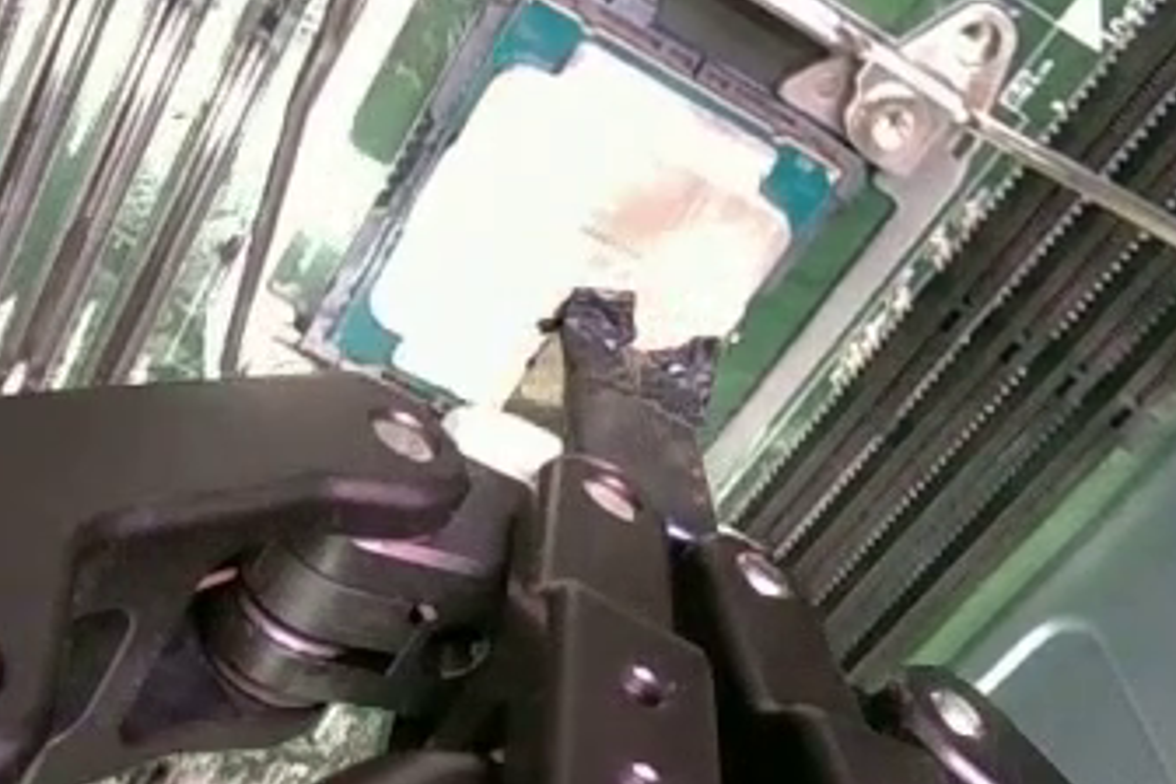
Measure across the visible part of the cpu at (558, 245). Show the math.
True size ≈ 4.1 cm
Edge pixels: (435, 168), (702, 335)
Apparent size = √((702 - 435)² + (335 - 168)²) = 315 px
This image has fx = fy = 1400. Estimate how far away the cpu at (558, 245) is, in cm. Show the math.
Depth = focal length · true size / apparent size = 1400 · 4.1 / 315 = 18.2 cm
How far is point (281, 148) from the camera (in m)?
0.17
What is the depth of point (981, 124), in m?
0.17
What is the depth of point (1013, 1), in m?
0.16
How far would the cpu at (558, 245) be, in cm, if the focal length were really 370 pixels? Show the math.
Depth = focal length · true size / apparent size = 370 · 4.1 / 315 = 4.8 cm
